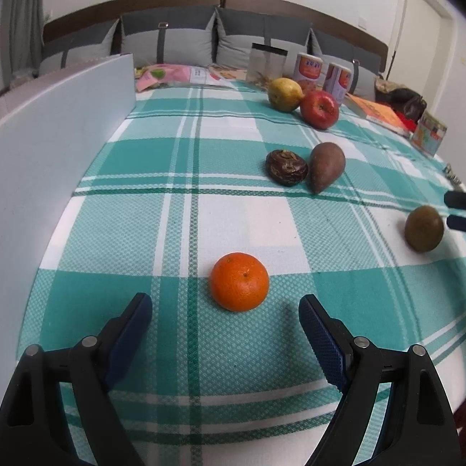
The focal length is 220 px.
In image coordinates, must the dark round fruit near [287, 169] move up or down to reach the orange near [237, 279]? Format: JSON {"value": "down"}
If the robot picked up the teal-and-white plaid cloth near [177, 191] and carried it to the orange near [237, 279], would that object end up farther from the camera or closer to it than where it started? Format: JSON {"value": "closer"}
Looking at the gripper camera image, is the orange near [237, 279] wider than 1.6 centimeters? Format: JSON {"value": true}
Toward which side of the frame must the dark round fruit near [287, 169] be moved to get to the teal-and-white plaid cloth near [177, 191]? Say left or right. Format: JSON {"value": "left"}
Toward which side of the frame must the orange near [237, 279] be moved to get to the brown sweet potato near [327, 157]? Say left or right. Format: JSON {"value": "right"}
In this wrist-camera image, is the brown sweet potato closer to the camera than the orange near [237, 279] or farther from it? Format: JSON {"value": "farther"}
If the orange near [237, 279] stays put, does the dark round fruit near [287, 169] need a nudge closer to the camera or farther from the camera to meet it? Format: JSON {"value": "closer"}
